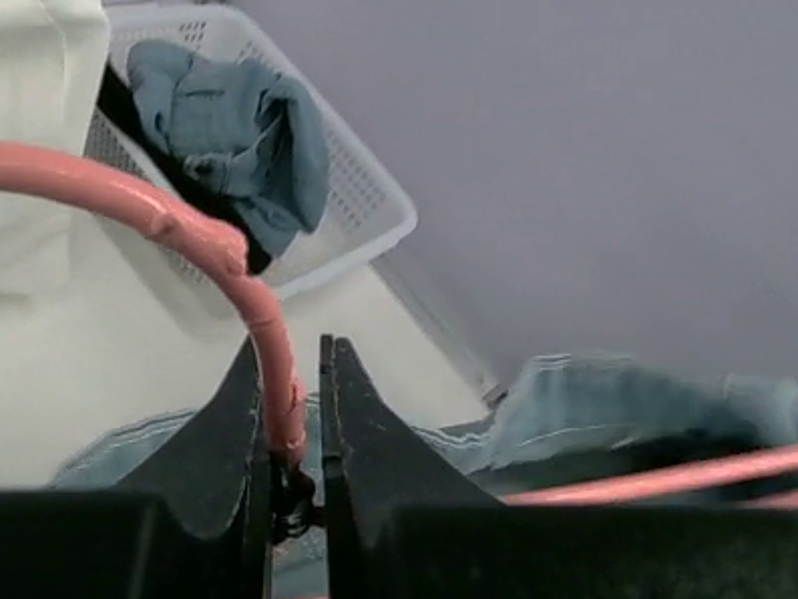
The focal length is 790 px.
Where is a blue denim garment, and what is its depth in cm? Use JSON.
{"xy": [240, 125], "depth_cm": 70.0}
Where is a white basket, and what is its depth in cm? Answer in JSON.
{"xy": [368, 216], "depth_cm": 86.4}
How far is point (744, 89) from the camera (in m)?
0.689
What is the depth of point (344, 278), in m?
0.877
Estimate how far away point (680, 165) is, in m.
0.745
